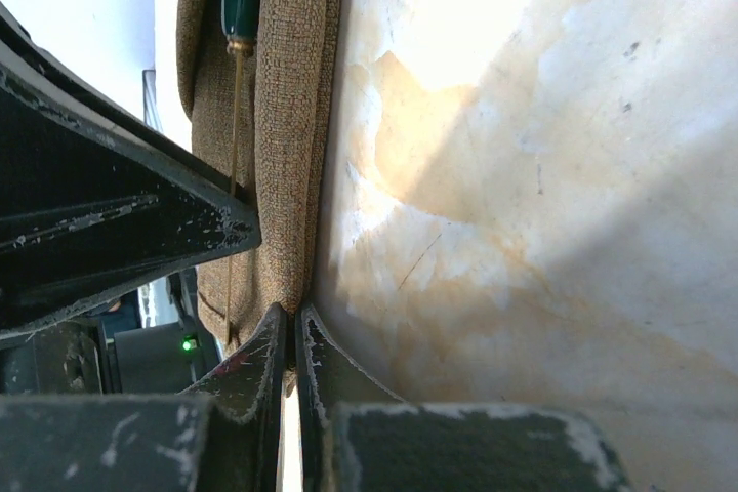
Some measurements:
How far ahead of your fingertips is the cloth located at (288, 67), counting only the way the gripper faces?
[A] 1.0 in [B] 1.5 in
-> [A]
